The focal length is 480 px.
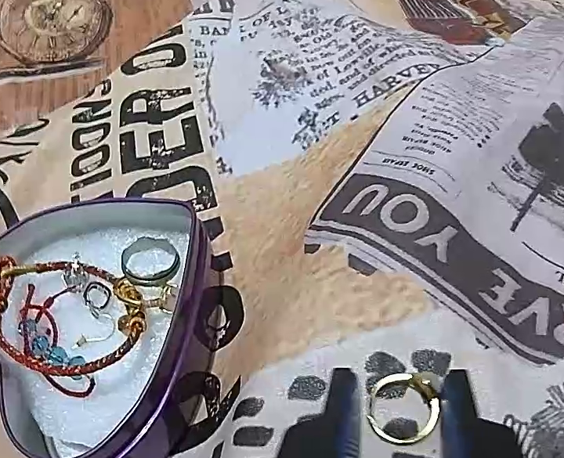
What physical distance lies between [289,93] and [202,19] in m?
0.115

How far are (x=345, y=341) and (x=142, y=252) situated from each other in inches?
3.31

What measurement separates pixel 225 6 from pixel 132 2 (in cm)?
21.6

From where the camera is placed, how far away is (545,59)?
24.8 cm

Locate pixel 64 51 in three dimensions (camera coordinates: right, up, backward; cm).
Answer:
(-22.1, 17.1, -41.6)

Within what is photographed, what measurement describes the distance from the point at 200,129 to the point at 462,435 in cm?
19.2

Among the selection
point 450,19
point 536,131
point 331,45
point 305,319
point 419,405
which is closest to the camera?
point 419,405

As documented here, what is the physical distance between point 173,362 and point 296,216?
7.7 centimetres

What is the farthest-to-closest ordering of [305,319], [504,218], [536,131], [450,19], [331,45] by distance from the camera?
[450,19] > [331,45] > [536,131] > [504,218] > [305,319]

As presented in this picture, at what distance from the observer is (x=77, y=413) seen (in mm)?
137

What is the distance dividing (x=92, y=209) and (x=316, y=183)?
0.299 ft

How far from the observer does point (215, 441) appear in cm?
14.0

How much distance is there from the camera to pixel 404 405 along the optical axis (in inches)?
4.49

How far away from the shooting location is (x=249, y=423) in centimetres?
12.3

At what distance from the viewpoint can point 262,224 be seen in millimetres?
200

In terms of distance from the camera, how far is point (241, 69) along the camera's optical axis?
0.270m

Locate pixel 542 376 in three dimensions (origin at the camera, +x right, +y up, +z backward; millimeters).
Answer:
(71, -41, -115)

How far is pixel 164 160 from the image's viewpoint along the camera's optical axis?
9.01 inches

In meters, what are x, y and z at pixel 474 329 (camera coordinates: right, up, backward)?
(0.054, -0.029, -0.127)

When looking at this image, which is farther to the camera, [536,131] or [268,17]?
[268,17]

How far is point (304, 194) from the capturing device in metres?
0.197

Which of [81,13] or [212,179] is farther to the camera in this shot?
[81,13]
